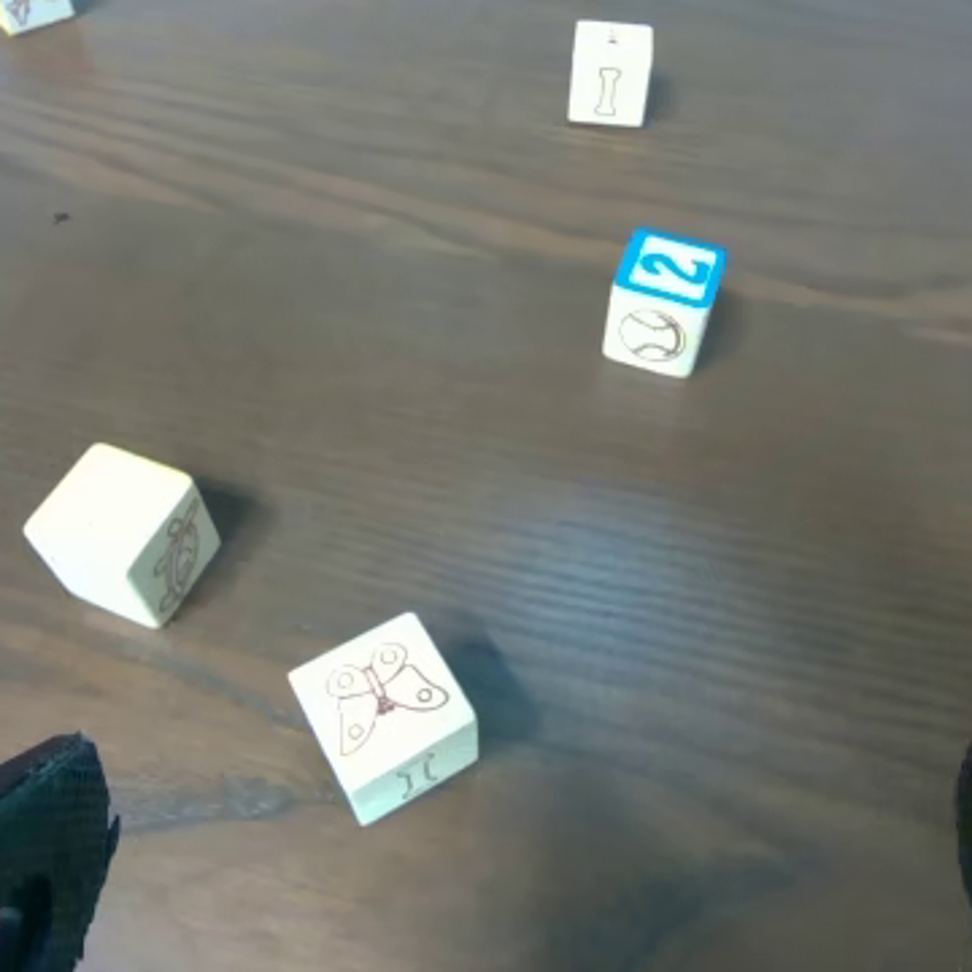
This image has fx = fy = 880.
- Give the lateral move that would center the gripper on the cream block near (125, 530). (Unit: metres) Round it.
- 0.09 metres left or so.
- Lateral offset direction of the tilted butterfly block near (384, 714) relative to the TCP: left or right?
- Left, I think.
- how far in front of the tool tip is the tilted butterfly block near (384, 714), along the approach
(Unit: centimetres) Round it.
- Roughly 7 centimetres.
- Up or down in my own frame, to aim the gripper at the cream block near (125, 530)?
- In the end effector's frame, pointing straight at the cream block near (125, 530) requires the gripper to move down.
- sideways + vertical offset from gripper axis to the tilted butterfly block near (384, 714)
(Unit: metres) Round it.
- Move the gripper 0.03 metres left and 0.05 metres down.
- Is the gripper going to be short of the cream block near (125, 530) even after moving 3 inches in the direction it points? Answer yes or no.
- yes
